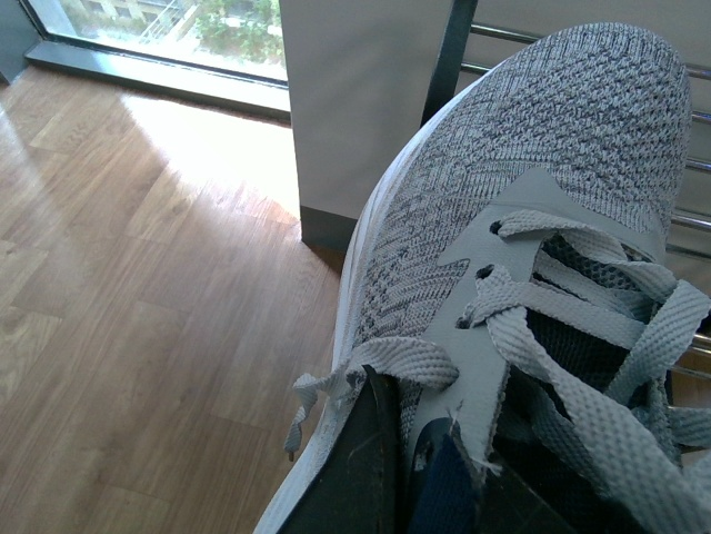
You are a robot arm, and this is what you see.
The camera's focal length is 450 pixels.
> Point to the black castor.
Not visible.
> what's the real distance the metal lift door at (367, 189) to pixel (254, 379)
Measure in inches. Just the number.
Not in the image.
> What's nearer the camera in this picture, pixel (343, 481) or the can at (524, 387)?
Not found.
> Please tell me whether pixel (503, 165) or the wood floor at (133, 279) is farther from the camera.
wood floor at (133, 279)
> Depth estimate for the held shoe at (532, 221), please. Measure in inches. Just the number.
3.9
